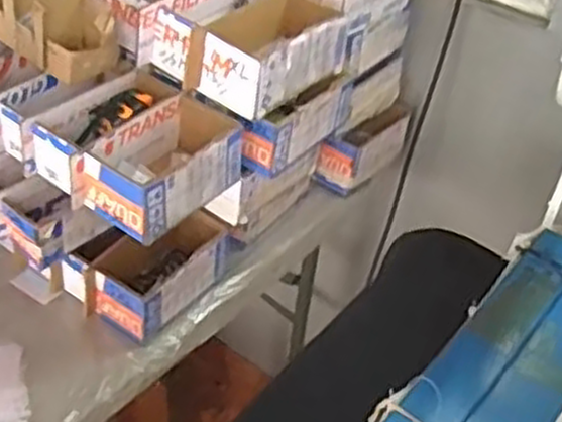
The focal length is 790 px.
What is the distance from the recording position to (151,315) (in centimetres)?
89.6

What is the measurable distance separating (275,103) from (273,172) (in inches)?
3.45

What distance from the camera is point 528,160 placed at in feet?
3.83

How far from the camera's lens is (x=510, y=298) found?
29.96 inches

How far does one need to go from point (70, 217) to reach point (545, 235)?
1.643 feet

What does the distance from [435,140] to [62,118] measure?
23.82 inches

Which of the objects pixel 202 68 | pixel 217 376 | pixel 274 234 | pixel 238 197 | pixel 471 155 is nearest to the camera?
pixel 202 68

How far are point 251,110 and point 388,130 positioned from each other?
0.37 meters

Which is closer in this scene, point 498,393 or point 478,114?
point 498,393

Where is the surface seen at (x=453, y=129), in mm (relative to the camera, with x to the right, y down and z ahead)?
(259, -123, 1213)

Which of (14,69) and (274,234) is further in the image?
(274,234)

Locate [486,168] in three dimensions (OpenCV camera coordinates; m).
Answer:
(0.308, -0.065, 1.212)

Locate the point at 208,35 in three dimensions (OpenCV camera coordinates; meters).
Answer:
(-0.077, -0.185, 0.831)

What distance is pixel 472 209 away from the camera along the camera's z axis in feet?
4.10

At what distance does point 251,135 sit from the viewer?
886 millimetres

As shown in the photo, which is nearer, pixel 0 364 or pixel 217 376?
pixel 0 364

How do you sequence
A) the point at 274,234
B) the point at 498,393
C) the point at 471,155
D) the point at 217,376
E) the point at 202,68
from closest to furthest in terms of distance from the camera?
1. the point at 498,393
2. the point at 202,68
3. the point at 274,234
4. the point at 471,155
5. the point at 217,376

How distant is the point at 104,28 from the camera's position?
864 mm

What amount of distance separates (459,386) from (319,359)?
13.8cm

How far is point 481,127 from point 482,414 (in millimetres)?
618

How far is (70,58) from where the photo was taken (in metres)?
0.86

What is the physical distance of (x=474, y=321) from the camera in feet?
2.43

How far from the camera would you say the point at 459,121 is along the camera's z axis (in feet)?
3.95
